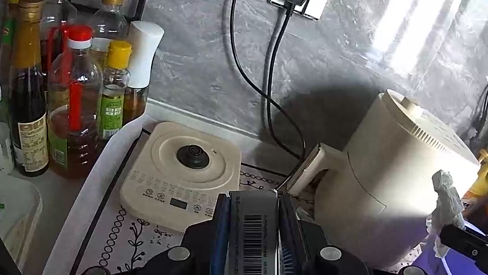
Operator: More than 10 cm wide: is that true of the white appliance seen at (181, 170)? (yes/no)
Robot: yes
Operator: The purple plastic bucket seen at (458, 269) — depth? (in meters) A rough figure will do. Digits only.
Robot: 0.34
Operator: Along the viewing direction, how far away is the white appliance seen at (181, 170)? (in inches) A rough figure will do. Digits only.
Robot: 17
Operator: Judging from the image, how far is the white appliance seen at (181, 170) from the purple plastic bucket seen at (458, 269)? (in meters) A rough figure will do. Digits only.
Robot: 0.51
